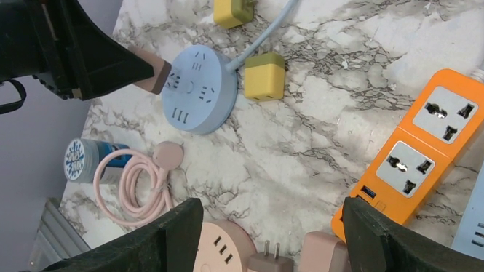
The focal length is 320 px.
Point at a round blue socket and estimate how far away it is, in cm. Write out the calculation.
Location: (200, 89)
Opposite edges: (186, 131), (215, 51)
Size in the image = sqrt((215 - 186)^2 + (131 - 51)^2) = 85 px
Real size ≈ 10.2 cm
Distance from the camera = focal length * real size / size in the image = 320 * 10.2 / 85 = 38.4 cm
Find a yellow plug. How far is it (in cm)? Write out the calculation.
Location: (265, 66)
Opposite edges: (264, 54), (264, 100)
Size in the image = 100 - 54 = 46 px
Real size ≈ 4.8 cm
Distance from the camera = focal length * real size / size in the image = 320 * 4.8 / 46 = 33.4 cm
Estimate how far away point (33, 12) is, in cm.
24.1
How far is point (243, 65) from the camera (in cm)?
38.5
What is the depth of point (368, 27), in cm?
30.3
